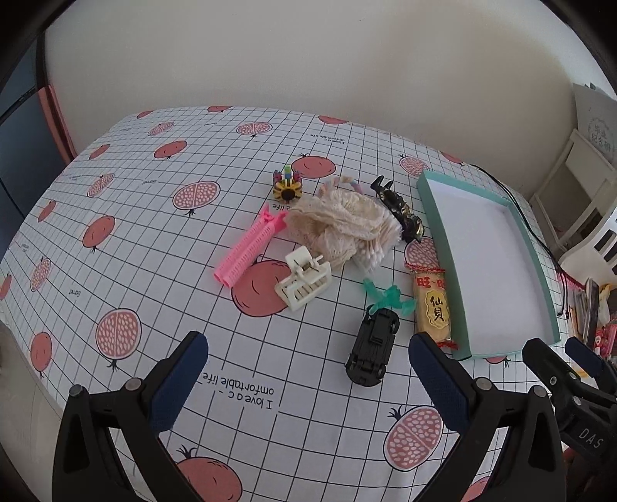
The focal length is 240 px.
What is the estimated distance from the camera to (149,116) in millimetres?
428

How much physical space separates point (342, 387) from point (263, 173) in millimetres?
264

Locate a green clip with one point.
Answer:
(390,298)

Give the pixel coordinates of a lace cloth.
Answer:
[339, 224]

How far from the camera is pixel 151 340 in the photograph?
0.548 feet

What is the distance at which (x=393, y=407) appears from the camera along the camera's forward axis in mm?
157

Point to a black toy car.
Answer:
[373, 342]

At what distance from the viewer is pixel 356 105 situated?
446mm

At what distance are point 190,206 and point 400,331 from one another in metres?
0.26

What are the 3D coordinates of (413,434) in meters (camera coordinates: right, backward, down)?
(0.087, -0.142, 0.138)

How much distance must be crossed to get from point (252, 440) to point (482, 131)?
67.9 cm

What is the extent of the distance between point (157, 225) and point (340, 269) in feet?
0.69

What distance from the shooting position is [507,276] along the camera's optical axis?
23.2cm

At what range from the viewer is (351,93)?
0.43 m

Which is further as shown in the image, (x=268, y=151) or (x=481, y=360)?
(x=268, y=151)

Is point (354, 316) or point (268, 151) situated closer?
point (354, 316)

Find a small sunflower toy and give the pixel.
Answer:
[287, 187]

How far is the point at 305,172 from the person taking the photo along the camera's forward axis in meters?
0.30

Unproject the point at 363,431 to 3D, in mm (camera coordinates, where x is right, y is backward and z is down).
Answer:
(44, -146, 129)

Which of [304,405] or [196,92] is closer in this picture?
[304,405]

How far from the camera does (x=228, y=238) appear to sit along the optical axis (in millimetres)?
233

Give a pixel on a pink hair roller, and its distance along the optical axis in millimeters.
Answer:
[249,249], 210 millimeters
